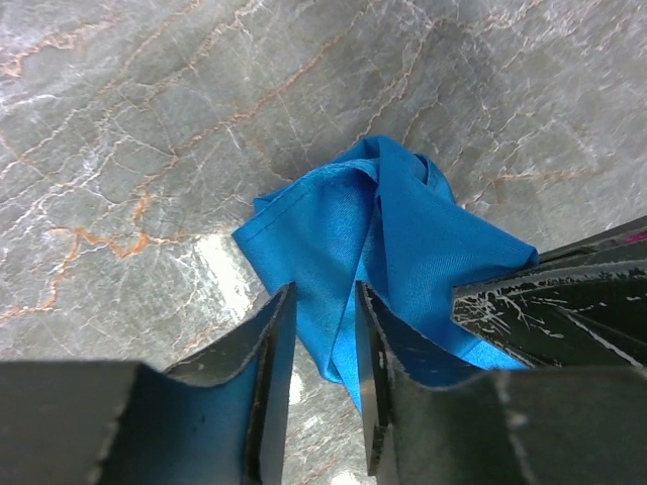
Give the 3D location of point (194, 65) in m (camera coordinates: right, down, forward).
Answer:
(-0.055, -0.073, 0.160)

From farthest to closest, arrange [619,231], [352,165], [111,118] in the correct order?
[111,118], [352,165], [619,231]

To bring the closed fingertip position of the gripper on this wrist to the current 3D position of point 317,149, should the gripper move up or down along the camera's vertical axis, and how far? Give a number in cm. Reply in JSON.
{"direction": "up", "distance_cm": 5.9}

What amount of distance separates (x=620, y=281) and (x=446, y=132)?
10.4 centimetres

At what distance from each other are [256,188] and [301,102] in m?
0.041

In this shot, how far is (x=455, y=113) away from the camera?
17.2 centimetres

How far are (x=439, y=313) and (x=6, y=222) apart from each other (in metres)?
0.179

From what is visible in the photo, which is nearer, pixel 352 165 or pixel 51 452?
pixel 51 452

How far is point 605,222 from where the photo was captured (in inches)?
7.33

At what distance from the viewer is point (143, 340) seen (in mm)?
178

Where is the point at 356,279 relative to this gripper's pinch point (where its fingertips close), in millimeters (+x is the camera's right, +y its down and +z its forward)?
(12, -5, 5)

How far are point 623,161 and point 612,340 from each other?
12.7cm

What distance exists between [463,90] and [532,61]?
1.30 inches

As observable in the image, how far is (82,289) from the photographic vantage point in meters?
0.172

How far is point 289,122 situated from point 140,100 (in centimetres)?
6.1

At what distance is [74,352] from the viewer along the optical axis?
17.7cm

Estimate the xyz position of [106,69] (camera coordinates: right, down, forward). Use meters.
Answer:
(-0.089, -0.070, 0.158)

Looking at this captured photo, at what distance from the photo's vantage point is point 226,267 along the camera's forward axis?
17.6 centimetres

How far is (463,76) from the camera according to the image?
16.9cm

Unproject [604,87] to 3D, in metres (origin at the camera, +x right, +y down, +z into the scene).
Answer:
(0.123, -0.070, 0.175)

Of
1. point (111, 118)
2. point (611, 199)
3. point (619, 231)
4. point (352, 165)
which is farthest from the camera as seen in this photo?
point (611, 199)

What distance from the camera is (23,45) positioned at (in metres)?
0.154

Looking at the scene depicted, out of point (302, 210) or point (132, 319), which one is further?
point (132, 319)

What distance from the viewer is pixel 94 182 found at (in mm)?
165

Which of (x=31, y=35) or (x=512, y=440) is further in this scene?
(x=31, y=35)

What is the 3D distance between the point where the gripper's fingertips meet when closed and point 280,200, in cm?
3.9

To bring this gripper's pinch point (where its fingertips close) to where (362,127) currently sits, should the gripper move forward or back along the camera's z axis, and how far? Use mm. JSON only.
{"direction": "forward", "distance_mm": 20}
